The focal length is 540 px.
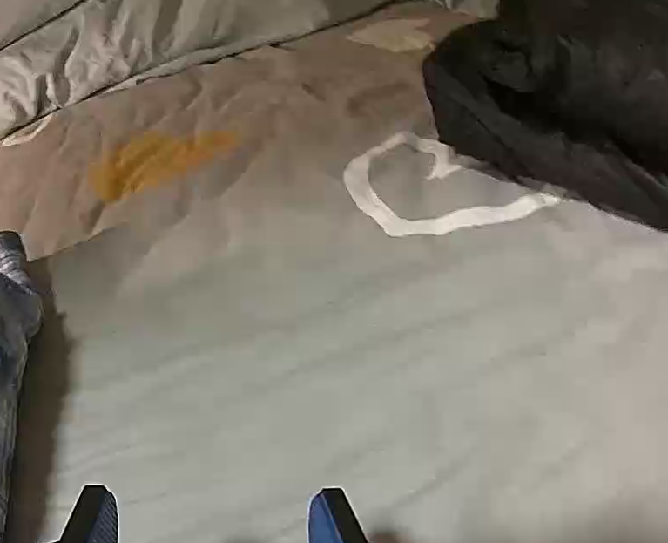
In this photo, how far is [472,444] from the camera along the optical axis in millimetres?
177

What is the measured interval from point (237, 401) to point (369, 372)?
5.4cm

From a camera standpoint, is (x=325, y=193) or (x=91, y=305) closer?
(x=91, y=305)

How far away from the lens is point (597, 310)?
0.214m

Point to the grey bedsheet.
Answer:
(384, 374)

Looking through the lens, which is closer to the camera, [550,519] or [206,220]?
[550,519]

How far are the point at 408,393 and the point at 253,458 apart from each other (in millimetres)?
63

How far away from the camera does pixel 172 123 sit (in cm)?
48.2

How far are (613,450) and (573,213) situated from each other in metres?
0.138

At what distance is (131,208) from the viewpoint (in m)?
0.367

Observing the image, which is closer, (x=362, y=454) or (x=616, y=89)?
(x=362, y=454)

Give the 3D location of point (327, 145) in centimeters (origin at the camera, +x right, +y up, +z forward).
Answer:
(-0.2, 9.0, 37.8)

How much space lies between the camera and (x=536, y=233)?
261mm

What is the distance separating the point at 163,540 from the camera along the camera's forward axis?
0.158m

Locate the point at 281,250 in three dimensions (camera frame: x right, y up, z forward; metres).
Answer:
(-0.028, 0.011, 0.290)

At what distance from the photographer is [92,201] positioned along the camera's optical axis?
1.285 feet

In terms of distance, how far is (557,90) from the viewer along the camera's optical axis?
0.238 meters

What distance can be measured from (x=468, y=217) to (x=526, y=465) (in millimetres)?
145
